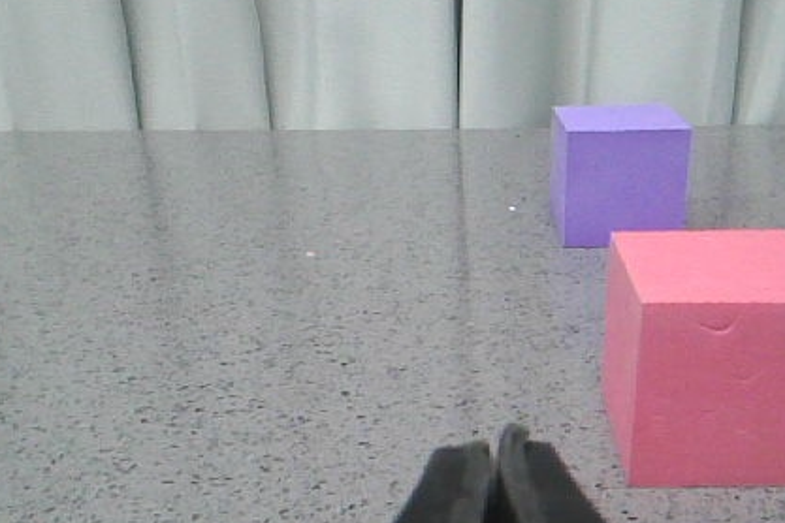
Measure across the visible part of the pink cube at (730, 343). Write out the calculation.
True size: about 8.0 cm
Opposite edges: (730, 230), (730, 484)
Size in the image = 484 - 230 = 254 px
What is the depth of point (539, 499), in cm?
10.1
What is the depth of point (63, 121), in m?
0.697
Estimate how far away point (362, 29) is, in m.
0.687
